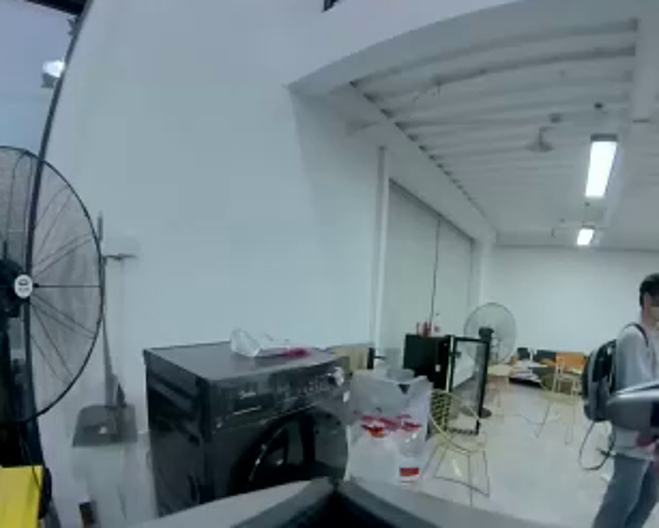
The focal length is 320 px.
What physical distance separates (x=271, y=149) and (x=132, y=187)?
2.898 ft

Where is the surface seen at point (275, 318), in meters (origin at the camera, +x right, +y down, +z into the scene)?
(-0.328, 0.329, 1.937)

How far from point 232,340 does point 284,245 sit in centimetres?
92.9

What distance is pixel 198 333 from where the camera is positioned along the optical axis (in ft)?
5.02

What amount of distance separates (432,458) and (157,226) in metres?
2.79

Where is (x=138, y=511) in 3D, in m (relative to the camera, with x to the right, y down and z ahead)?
(-0.805, 0.992, 0.983)

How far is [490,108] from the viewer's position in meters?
2.43

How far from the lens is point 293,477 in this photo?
93.4 cm

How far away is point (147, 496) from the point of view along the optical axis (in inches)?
40.16

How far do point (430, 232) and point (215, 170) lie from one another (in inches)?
129.25

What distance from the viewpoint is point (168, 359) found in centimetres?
93.0

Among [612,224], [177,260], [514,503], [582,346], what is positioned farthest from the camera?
[582,346]

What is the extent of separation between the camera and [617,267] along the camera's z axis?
480.9 cm

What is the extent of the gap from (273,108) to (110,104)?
38.49 inches

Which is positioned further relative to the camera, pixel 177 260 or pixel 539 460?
pixel 539 460

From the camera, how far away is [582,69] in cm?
170.8

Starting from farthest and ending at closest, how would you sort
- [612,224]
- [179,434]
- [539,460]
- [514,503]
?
[612,224]
[539,460]
[514,503]
[179,434]

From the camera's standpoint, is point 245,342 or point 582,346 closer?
point 245,342

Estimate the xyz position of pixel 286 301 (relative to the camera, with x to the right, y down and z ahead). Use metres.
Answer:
(-0.269, 0.231, 2.005)

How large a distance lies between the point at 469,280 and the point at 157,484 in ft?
19.17

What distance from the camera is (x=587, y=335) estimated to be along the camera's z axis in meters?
4.96

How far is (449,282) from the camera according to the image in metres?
4.90
